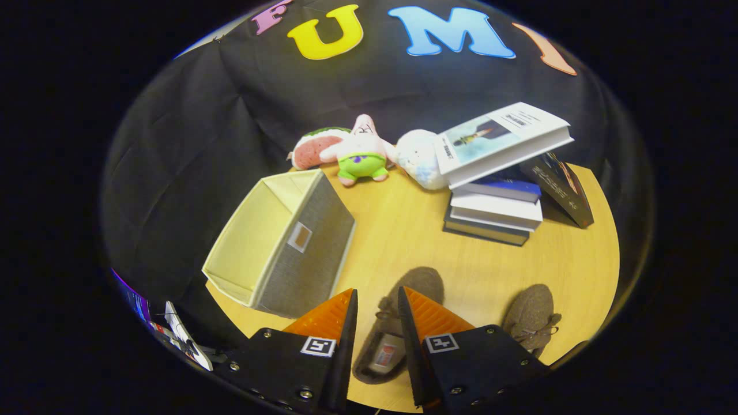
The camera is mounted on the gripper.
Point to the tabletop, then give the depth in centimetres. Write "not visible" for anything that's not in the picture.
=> 403,230, 38.6 cm
